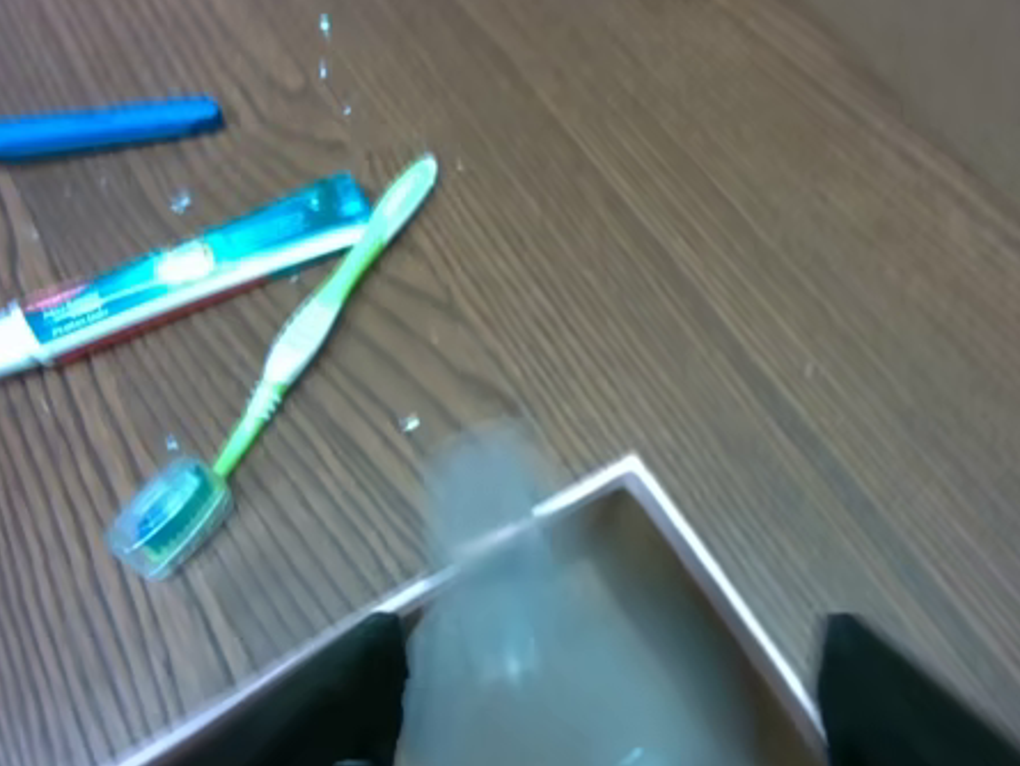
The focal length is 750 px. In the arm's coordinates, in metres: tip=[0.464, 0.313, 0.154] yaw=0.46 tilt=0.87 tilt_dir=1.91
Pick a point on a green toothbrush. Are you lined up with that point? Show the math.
Green toothbrush: at (177, 507)
Spot straight below the gripper: (530, 703)
Gap right in the image ≈ -0.112 m
Gap up in the image ≈ 0.055 m
Image right, in the arm's axes = (cos(yaw), sin(yaw)) = (cos(0.46), sin(0.46)) = (0.896, 0.444)
Image up, in the arm's axes = (-sin(yaw), cos(yaw)) = (-0.444, 0.896)
Move = gap right · image right + gap up · image up = -0.112 · (0.896, 0.444) + 0.055 · (-0.444, 0.896) = (-0.125, 0.000) m
Target = tip + move = (0.464, 0.313) + (-0.125, 0.000) = (0.339, 0.313) m
Distance to move = √((-0.125)² + 0.000²) = 0.125 m
Lined up (within 0.02 m)? 0.125 ≥ 0.02, so no
